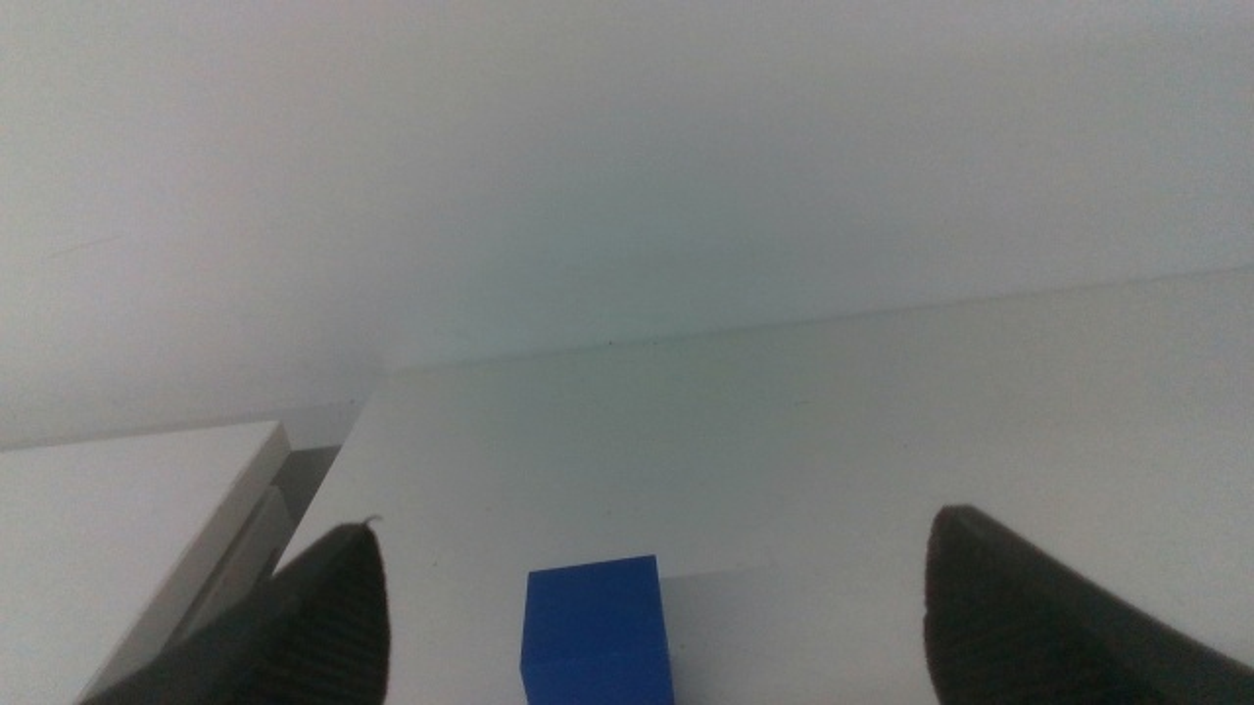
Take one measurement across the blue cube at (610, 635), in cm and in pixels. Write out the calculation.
Physical span ≈ 5.1 cm
Edge pixels: (521, 647), (665, 629)
Apparent span = √((665 - 521)² + (647 - 629)²) = 145 px
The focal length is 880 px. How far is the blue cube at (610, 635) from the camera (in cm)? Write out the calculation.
Depth = focal length · physical span / apparent span = 880 · 5.1 / 145 = 31.0 cm
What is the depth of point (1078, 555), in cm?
38.7
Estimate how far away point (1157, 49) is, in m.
0.559
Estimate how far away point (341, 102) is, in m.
0.569
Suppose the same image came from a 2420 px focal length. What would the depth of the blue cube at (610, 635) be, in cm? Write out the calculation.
Depth = focal length · physical span / apparent span = 2420 · 5.1 / 145 = 85.1 cm
